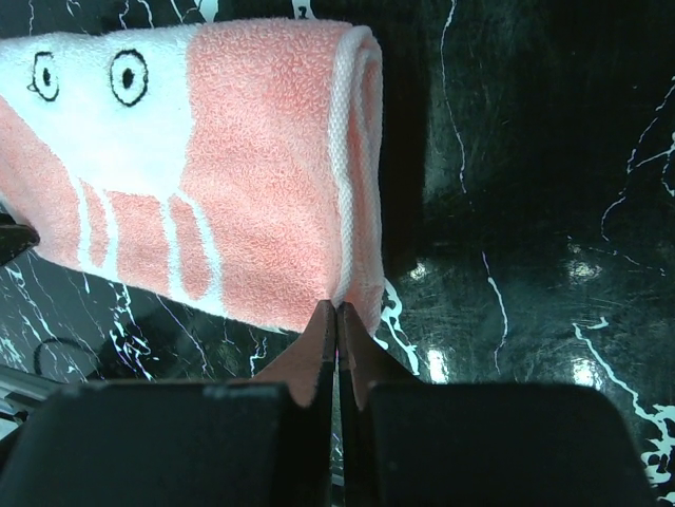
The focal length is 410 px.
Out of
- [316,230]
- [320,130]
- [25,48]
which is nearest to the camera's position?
[320,130]

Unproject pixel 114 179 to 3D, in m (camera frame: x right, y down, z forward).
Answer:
(-0.103, -0.036, 0.186)

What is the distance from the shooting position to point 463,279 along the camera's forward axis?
0.501 feet

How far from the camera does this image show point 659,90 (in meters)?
0.10

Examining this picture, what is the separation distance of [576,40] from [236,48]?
3.73 inches

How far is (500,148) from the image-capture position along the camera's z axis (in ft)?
0.41

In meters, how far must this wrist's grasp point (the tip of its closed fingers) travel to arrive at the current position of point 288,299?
0.02

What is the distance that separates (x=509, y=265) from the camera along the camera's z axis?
0.465 feet

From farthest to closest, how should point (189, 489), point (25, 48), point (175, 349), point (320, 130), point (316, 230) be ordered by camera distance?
point (175, 349) → point (25, 48) → point (316, 230) → point (320, 130) → point (189, 489)

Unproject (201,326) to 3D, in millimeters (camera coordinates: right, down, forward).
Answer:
(-84, 41, 249)

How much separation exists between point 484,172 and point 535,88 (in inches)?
1.09

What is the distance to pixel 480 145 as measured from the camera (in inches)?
5.04

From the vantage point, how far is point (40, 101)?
17.8 cm

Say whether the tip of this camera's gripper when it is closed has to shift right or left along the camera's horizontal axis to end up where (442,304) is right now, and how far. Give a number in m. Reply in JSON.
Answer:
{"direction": "right", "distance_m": 0.041}

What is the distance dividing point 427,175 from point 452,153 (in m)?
0.01

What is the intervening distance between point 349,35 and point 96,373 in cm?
37.5

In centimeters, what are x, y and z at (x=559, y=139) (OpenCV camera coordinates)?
(6.2, -3.4, 11.7)

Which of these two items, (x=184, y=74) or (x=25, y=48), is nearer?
(x=184, y=74)

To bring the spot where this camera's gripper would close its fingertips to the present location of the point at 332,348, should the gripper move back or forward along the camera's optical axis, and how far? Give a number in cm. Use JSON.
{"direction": "back", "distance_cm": 4.7}

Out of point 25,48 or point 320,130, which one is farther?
point 25,48

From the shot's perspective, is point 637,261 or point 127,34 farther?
point 127,34

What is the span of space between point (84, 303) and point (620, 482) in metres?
0.35

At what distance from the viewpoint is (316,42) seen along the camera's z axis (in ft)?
0.37

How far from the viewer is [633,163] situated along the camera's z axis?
0.366 feet

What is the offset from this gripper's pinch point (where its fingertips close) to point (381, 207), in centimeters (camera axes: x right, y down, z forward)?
(1.5, -3.7, -0.8)

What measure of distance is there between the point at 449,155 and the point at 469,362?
0.09 meters

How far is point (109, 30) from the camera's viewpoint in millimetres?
175
